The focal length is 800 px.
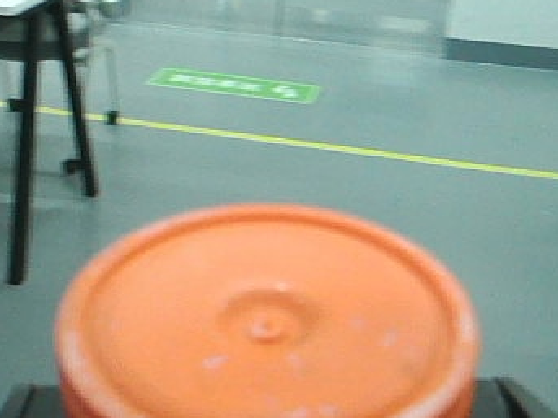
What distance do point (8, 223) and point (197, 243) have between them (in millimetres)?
2445

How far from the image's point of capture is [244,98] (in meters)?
3.611

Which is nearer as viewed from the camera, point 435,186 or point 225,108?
point 435,186

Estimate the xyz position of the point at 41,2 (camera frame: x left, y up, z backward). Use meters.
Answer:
(0.577, 0.502, -1.962)

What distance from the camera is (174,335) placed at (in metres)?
0.081

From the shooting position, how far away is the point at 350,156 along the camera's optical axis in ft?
9.976

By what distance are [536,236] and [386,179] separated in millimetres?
563

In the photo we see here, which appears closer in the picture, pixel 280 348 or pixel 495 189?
pixel 280 348

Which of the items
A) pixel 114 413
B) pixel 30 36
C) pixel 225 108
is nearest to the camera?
pixel 114 413

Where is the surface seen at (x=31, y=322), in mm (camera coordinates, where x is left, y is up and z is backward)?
(599, -277, -1943)

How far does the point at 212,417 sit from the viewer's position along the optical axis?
0.238 feet

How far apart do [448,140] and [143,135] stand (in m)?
1.199

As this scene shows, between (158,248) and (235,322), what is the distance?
0.050ft

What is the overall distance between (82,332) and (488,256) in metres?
2.391

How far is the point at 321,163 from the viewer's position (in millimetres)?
2955

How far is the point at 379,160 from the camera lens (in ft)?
9.917

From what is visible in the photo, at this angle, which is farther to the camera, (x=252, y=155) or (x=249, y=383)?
(x=252, y=155)

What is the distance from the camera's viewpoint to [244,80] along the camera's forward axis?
3.874 m

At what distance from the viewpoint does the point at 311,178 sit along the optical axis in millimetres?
2826

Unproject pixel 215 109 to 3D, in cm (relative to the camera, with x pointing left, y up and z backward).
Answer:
(27.1, 42.4, -345.2)

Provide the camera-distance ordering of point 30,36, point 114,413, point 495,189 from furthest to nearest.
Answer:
point 495,189 > point 30,36 > point 114,413

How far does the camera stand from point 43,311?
1988mm
